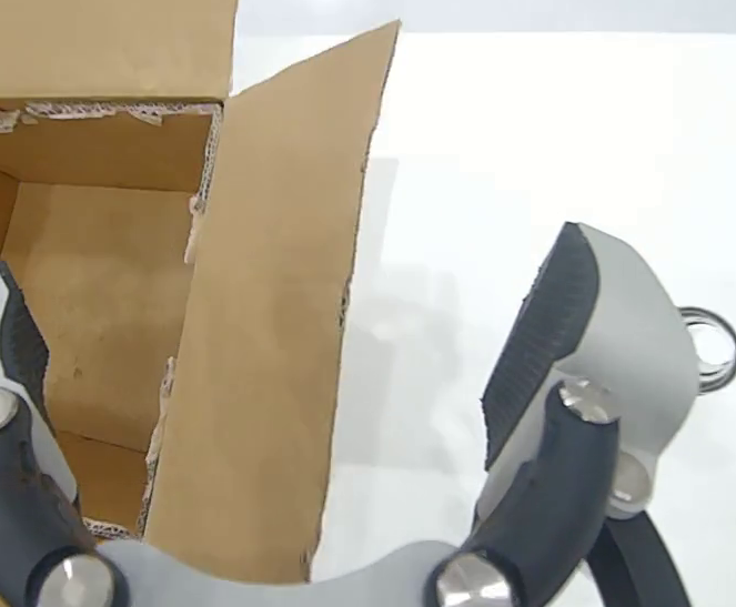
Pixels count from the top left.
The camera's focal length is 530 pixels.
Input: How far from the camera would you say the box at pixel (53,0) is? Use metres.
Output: approximately 0.288 m
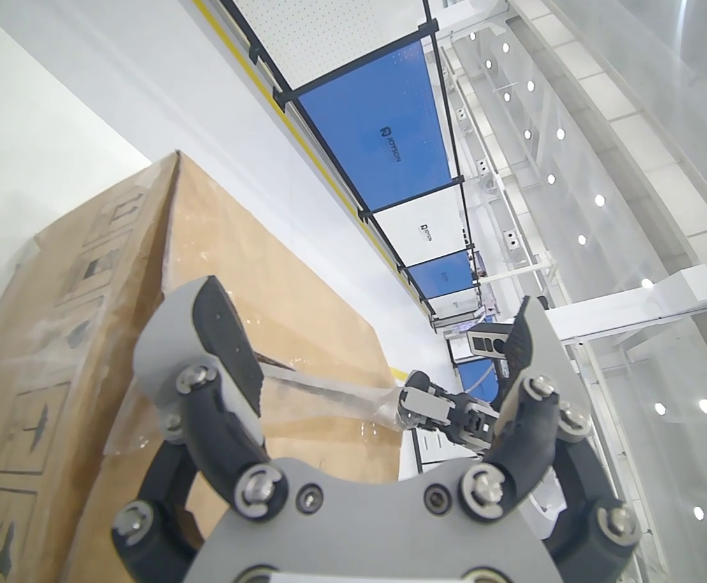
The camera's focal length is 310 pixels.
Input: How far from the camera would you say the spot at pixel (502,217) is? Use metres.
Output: approximately 6.223 m
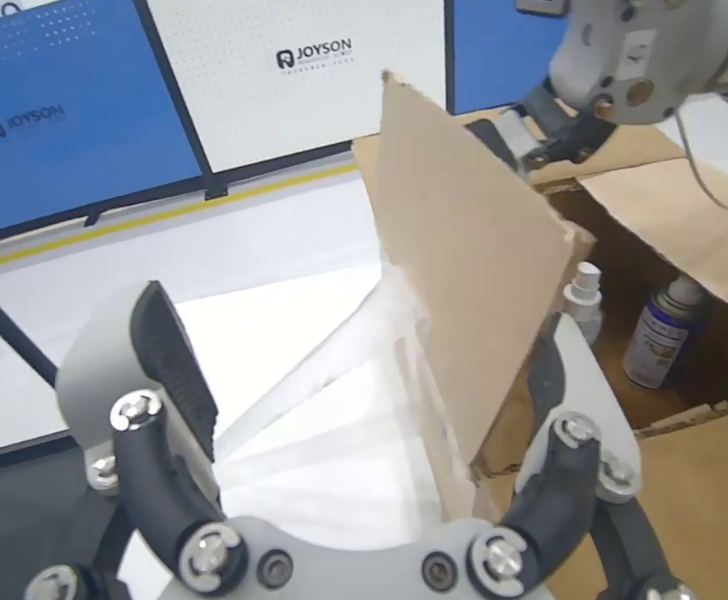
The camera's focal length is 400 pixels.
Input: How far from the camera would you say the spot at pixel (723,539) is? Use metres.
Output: approximately 0.137 m
